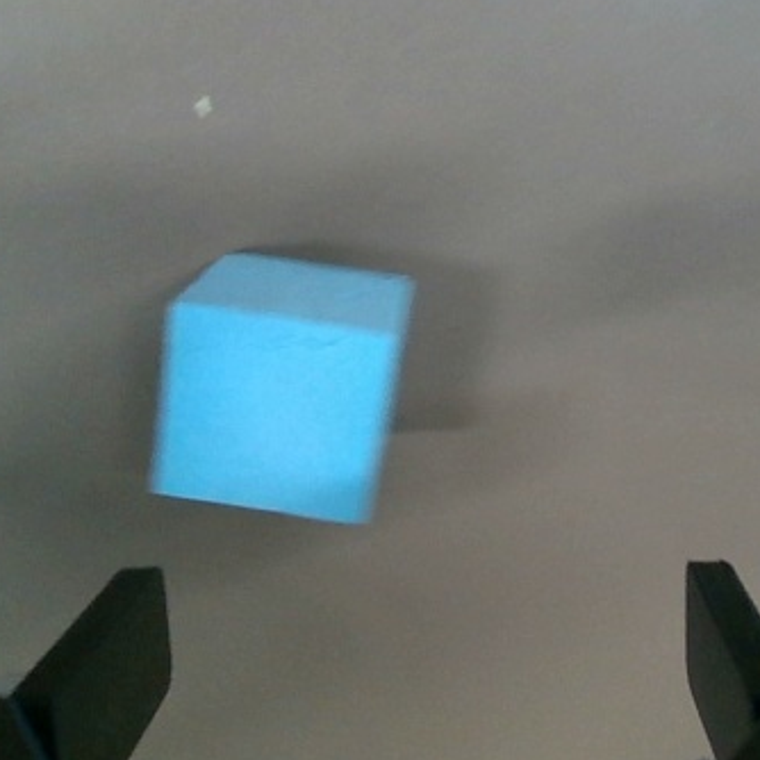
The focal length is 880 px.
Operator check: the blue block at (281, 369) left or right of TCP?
left
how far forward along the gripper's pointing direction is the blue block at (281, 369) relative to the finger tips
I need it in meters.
0.066 m
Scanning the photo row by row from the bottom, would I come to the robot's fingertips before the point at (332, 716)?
no
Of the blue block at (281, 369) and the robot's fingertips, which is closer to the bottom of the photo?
the robot's fingertips
